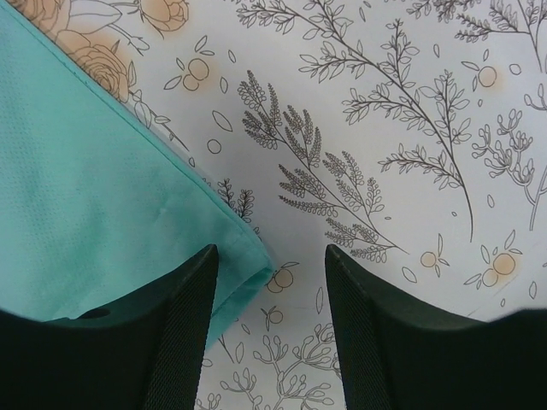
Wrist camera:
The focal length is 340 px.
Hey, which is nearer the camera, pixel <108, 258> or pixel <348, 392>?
Pixel <348, 392>

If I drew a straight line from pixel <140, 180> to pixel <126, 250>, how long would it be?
About 1.3 inches

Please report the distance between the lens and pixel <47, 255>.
About 5.8 inches

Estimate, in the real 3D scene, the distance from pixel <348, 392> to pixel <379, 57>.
About 5.2 inches

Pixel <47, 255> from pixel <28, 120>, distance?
About 2.3 inches

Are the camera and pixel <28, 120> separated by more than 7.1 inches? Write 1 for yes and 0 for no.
0

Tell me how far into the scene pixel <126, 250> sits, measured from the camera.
About 5.9 inches

